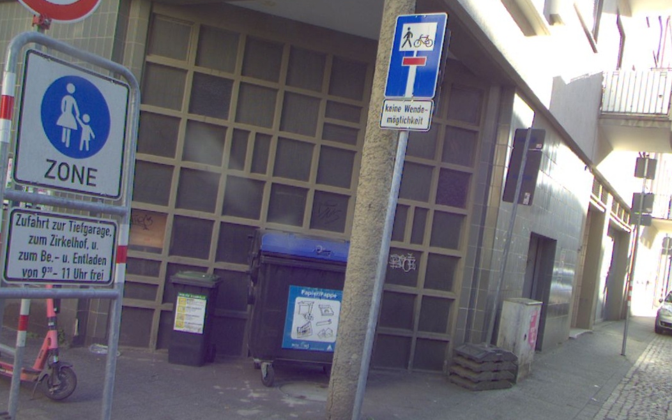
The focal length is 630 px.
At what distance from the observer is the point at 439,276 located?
7647 millimetres

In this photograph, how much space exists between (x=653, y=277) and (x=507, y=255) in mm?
29162

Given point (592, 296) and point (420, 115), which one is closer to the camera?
point (420, 115)

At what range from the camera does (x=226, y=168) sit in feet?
23.0

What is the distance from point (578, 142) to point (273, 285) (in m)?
7.15

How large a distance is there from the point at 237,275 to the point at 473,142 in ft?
10.7

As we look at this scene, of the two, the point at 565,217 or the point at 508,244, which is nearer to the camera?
the point at 508,244

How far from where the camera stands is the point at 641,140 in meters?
13.2

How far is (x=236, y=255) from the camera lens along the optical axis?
709 cm

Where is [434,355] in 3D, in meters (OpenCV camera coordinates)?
(1.21, 1.73, 7.67)

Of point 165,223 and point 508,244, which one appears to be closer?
point 165,223

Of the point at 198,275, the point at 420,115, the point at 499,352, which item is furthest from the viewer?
the point at 499,352

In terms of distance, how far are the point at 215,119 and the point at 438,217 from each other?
2843 mm

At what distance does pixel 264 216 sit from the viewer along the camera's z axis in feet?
23.3

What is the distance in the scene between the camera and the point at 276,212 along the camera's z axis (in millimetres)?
7174

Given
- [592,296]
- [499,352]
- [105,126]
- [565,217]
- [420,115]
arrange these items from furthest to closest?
[592,296] > [565,217] > [499,352] > [420,115] > [105,126]

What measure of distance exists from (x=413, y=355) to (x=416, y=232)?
1.44 m

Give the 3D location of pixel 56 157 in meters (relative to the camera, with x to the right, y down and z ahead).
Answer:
(-1.26, -0.23, 2.92)

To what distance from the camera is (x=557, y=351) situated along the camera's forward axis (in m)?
11.3

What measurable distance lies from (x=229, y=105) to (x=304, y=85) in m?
0.91

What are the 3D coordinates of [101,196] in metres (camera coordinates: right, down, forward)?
(-1.15, -0.06, 3.15)

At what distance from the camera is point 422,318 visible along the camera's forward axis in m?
7.62

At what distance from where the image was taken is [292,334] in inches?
238
